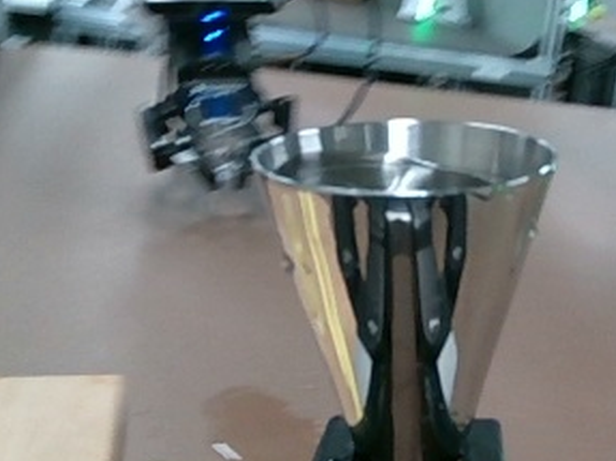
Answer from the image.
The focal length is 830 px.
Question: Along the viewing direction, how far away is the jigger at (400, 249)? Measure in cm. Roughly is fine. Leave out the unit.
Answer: 11

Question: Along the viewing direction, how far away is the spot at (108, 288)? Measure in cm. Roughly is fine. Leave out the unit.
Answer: 59

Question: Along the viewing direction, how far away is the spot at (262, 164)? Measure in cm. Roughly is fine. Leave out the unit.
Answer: 14

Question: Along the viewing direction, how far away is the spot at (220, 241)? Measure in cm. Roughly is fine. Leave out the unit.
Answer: 69

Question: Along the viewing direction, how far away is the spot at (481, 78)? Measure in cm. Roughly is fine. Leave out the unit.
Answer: 211

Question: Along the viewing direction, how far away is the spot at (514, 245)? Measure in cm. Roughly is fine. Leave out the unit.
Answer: 12

